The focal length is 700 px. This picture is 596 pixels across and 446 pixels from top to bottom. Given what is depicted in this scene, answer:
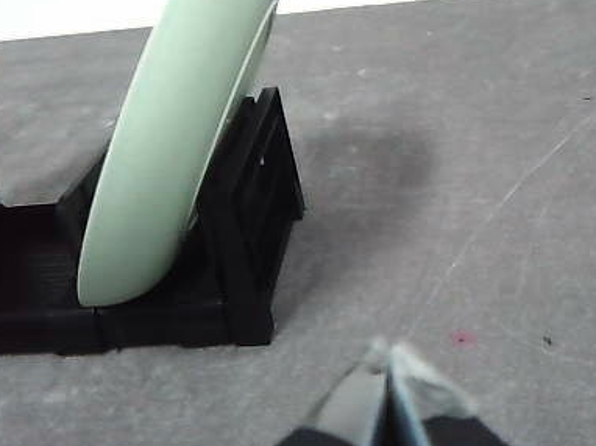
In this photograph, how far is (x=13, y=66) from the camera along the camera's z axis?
74.4 centimetres

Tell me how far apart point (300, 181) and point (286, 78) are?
7.01 inches

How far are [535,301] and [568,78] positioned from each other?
0.26 metres

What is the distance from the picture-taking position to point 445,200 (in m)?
0.40

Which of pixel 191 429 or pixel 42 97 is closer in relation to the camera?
pixel 191 429

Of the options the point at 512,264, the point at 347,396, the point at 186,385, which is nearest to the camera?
the point at 347,396

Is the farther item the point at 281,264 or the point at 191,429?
the point at 281,264

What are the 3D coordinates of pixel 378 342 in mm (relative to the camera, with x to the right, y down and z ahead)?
(35, 53, 310)

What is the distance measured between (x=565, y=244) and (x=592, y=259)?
0.057 ft

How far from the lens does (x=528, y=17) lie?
0.62 metres

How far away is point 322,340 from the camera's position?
318 mm

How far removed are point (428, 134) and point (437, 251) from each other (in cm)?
13.4

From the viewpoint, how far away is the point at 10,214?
0.44 metres

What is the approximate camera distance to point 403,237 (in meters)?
0.37

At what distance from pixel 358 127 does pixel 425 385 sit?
0.40m

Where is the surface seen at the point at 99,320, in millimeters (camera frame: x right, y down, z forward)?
(-88, 44, 331)

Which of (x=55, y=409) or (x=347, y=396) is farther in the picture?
(x=55, y=409)

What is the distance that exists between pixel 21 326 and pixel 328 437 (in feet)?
0.92

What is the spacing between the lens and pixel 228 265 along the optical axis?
30.3 centimetres

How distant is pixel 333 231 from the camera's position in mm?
391

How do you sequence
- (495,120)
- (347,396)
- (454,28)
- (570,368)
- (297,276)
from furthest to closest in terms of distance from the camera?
(454,28) > (495,120) > (297,276) > (570,368) > (347,396)

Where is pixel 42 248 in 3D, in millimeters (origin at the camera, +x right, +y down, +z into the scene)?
(-144, 15, 427)

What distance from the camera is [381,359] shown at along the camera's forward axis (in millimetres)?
141
